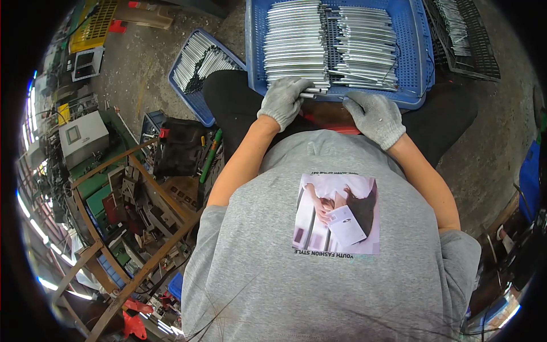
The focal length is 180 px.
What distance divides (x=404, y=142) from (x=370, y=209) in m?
0.15

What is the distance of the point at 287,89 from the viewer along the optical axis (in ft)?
1.02

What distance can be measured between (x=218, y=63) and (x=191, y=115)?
16.68 inches

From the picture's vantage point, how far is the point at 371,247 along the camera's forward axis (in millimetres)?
151

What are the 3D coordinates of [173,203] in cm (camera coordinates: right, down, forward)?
(-49.9, 14.7, 65.6)

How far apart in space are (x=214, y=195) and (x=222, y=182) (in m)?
0.03

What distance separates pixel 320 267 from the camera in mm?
157

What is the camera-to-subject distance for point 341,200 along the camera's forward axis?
18.5 centimetres

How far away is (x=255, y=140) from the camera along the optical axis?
32.4 cm

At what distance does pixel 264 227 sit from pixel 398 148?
0.23 m

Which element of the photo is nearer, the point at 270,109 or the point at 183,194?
the point at 270,109

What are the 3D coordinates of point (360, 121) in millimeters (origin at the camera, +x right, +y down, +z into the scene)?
(125, -83, 267)

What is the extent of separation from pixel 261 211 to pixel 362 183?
125 mm

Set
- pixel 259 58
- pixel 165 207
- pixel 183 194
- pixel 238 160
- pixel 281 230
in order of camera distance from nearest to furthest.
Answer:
pixel 281 230 → pixel 238 160 → pixel 259 58 → pixel 165 207 → pixel 183 194

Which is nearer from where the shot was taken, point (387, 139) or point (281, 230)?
point (281, 230)

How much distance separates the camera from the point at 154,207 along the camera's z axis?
2.012ft

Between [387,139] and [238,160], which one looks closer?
[387,139]

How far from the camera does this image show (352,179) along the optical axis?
0.20 metres

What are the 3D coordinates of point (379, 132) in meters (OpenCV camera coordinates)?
(0.149, -0.062, 0.248)

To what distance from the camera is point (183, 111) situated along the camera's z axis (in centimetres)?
92.0

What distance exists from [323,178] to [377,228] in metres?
0.09

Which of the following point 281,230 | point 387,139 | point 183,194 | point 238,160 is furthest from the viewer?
point 183,194

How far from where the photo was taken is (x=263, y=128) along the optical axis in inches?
12.84
